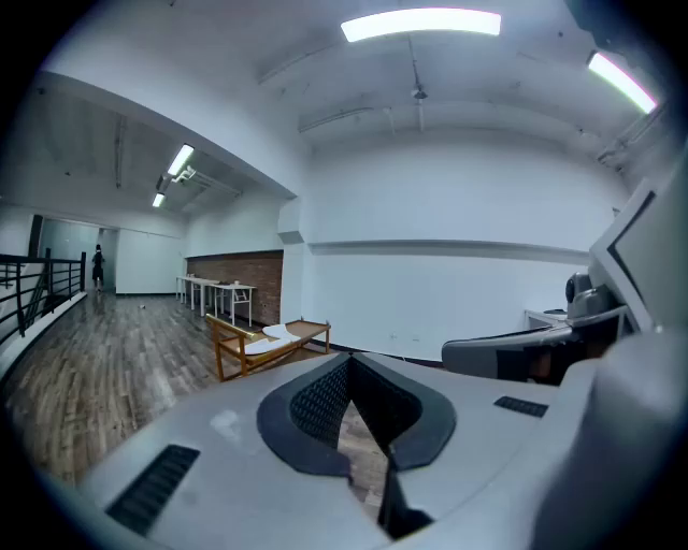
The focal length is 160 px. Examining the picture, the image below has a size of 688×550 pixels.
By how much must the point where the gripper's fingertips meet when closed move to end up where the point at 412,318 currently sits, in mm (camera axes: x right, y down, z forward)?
(755, 464, 1705)

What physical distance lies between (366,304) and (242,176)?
358.5 cm

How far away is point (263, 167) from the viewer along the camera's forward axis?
1528mm

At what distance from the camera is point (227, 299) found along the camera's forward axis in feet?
10.732

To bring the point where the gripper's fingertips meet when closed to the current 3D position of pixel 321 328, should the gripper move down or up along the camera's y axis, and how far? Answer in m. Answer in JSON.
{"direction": "down", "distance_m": 0.314}

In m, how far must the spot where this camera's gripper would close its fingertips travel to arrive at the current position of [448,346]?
0.079

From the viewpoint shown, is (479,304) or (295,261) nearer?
(479,304)

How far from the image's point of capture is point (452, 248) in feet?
5.536

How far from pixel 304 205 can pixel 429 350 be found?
2.490 m

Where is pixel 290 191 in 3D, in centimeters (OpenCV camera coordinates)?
(-76.3, -112.2, 200.3)

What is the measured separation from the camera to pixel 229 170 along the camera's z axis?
8.517 feet

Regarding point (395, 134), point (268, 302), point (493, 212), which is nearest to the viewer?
point (493, 212)

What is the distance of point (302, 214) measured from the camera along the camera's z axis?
2143 millimetres

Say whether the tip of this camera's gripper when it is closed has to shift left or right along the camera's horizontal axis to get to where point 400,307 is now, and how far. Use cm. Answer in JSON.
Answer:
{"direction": "right", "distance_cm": 62.3}

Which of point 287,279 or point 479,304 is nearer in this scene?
point 479,304

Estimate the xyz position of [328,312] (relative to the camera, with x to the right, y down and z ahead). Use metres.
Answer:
(-0.263, 0.520, 2.224)

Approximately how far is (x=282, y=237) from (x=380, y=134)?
209.2 centimetres

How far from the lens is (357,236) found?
1960 millimetres

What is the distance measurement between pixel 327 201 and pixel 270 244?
4.036ft

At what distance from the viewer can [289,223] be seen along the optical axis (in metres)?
2.146

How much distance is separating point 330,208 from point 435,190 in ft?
4.409

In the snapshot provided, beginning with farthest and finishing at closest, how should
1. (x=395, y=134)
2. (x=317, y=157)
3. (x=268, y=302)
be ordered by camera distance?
(x=268, y=302)
(x=317, y=157)
(x=395, y=134)

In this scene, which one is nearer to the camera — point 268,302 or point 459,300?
point 459,300

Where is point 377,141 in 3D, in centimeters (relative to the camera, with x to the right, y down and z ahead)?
(43.1, -189.6, 191.8)

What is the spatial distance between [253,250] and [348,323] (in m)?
2.173

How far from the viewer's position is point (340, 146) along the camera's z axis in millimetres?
2137

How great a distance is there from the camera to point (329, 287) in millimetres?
2239
